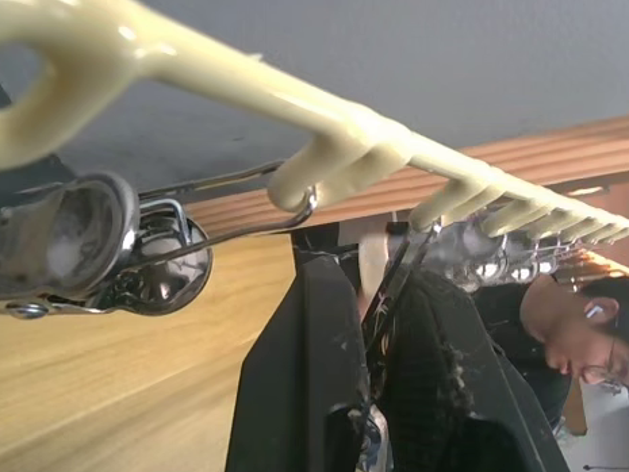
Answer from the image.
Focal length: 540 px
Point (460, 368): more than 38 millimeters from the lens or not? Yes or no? Yes
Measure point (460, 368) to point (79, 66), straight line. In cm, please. They're about 5.8 centimeters apart.
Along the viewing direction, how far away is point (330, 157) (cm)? Its depth is about 7.9 centimeters.
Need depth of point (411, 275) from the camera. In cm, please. Maybe 8.4 centimeters.
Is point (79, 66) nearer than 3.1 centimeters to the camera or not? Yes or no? No
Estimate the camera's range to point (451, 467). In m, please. Roughly 0.063 meters from the viewpoint.
